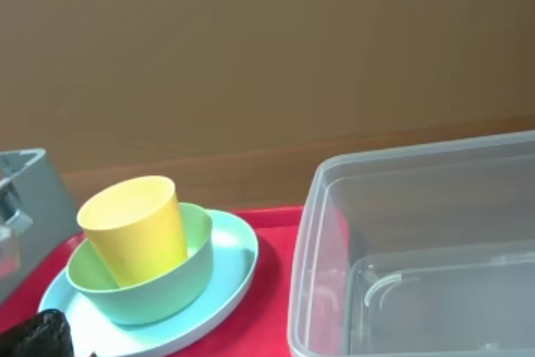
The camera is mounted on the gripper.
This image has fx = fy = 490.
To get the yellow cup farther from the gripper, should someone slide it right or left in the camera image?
left
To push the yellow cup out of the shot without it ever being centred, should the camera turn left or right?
right
